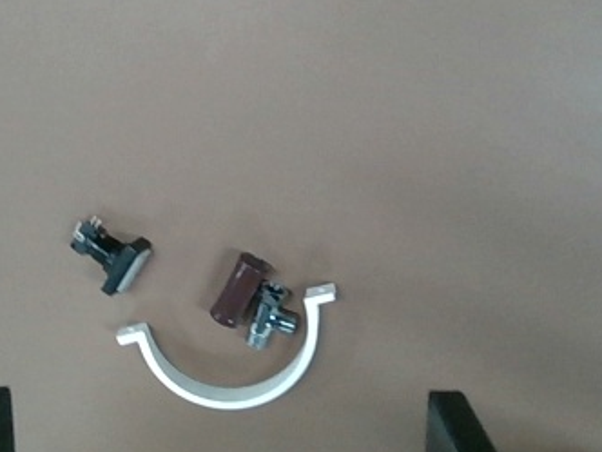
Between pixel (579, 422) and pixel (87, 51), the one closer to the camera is pixel (87, 51).
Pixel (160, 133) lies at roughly 0.595 meters from the camera.
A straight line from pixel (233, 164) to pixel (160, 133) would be 0.068 meters long.
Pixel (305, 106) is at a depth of 0.587 meters.
